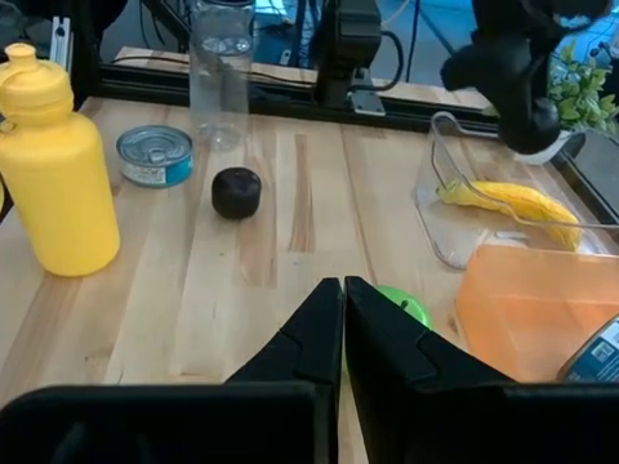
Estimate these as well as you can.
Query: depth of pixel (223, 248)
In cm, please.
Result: It's 43.4 centimeters away.
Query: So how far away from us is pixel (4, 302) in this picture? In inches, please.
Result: 13.8 inches, roughly.
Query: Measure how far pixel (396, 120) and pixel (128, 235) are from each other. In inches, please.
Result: Roughly 17.2 inches in a straight line.
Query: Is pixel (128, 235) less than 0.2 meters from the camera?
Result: No
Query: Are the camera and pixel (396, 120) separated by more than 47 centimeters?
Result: Yes
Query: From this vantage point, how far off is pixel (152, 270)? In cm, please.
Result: The camera is 40.1 centimeters from pixel (152, 270).
